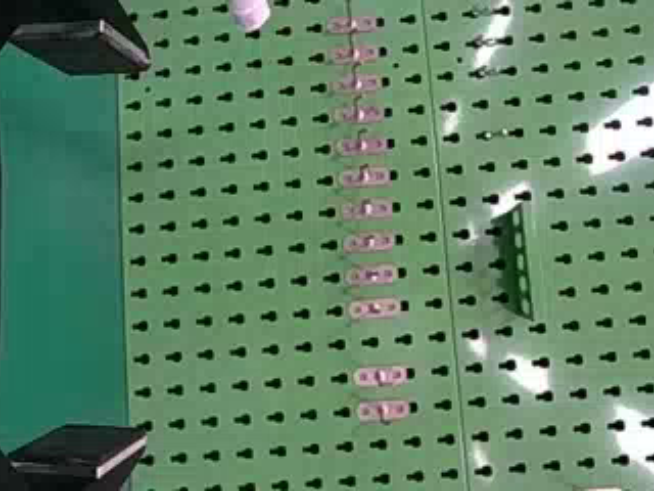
The photo places the spot at (221,271) at a depth of 69 centimetres.
The estimated depth of the spot at (221,221) from the camera is 70 centimetres.
In camera coordinates, the spot at (366,377) has a depth of 65 centimetres.
Measured from the camera, the spot at (168,356) is 70 centimetres away.
The depth at the spot at (636,66) is 64 centimetres.
